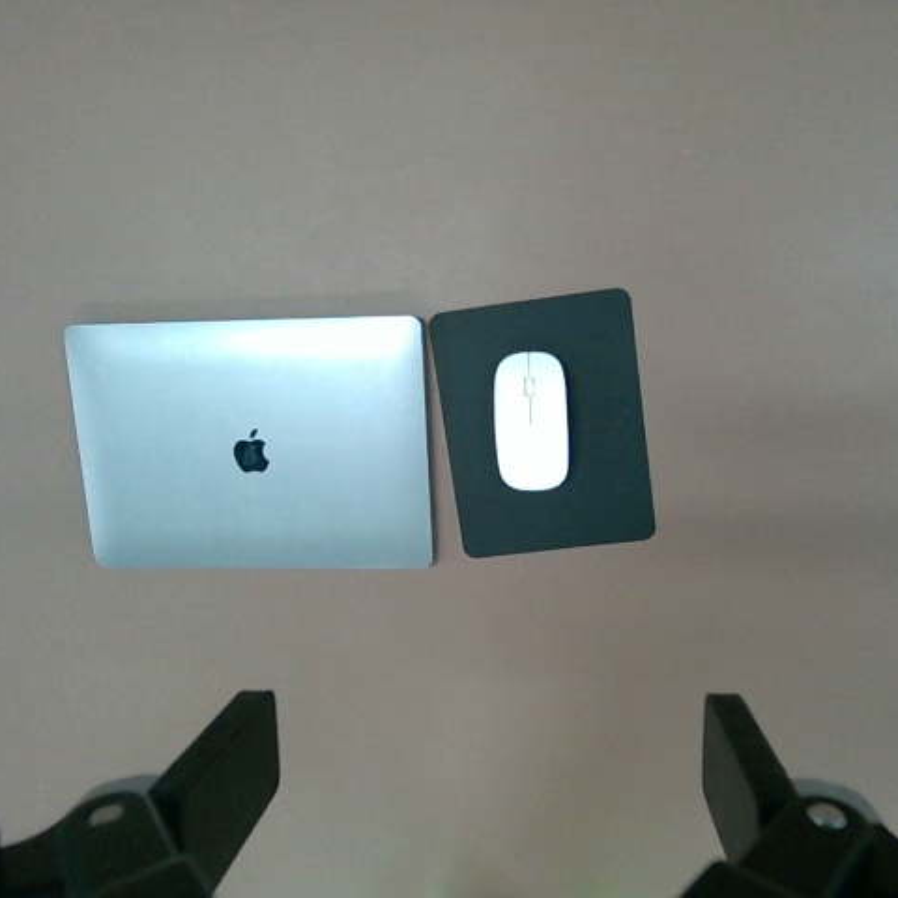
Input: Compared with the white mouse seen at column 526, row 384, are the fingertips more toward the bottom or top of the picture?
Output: Bottom.
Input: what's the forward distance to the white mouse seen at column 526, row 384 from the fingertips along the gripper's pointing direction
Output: 41.9 centimetres.
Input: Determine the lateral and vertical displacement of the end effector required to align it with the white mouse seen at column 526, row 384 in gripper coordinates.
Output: Right 0.3 centimetres / up 8.3 centimetres.
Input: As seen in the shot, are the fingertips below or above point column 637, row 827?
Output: Above.
